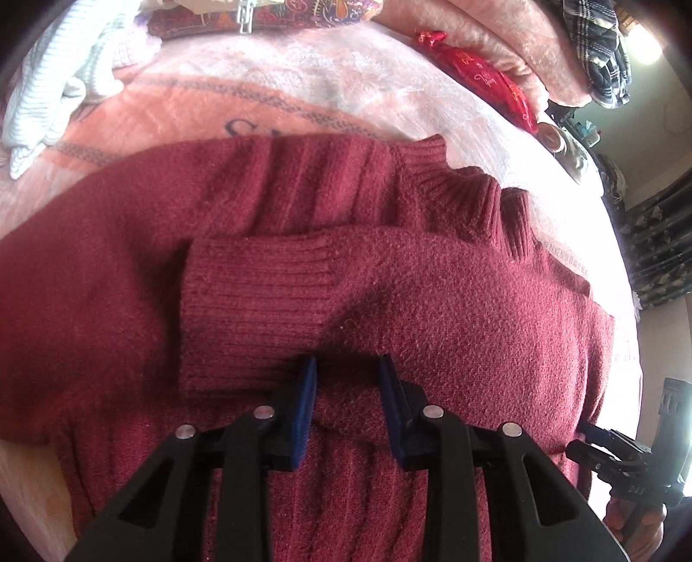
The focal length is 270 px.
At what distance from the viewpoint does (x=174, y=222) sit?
0.106 m

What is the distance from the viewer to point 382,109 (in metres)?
0.206

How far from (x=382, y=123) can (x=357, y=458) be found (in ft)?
0.799

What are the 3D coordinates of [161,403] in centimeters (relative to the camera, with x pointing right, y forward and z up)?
(-7.8, 8.6, -4.7)

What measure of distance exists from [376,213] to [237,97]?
0.156m

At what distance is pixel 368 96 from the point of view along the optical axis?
20.7 cm

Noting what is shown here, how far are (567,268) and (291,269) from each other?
27.2cm

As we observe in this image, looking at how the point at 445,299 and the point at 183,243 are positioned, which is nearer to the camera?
the point at 183,243

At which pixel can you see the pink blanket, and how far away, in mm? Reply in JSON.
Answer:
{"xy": [303, 100], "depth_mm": 177}

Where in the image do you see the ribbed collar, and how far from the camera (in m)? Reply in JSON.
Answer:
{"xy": [485, 203], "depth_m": 0.159}

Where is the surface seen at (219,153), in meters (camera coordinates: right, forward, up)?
(-0.072, 0.124, 0.081)

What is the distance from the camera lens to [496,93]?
31.6 centimetres

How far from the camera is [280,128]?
16.0 cm

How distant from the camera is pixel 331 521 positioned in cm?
9.0

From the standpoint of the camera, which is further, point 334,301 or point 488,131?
point 488,131

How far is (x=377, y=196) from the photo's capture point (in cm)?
15.2

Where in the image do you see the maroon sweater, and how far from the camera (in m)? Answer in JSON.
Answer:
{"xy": [268, 277], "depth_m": 0.107}

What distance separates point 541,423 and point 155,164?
0.298 meters

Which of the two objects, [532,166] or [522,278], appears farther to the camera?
[532,166]

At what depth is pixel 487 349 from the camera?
5.10 inches
